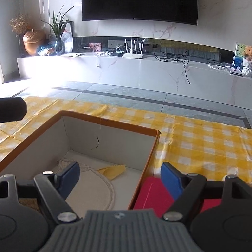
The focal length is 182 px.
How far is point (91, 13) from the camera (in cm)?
162.8
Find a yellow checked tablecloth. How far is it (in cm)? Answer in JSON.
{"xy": [220, 143], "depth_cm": 43.9}
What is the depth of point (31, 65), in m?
2.052
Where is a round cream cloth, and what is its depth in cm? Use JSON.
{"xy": [95, 191], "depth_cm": 32.6}
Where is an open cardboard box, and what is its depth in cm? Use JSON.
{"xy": [109, 126], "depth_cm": 33.7}
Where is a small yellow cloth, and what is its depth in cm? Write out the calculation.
Position in the image: (112, 172)
Opposite edges: (103, 175), (126, 168)
Span in pixels = √((126 - 103)² + (175 - 168)²) = 24 px
Physical span ≈ 4.9 cm
Distance from the camera = focal length × physical span / span in pixels = 182 × 4.9 / 24 = 37.2 cm
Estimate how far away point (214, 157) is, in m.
0.393
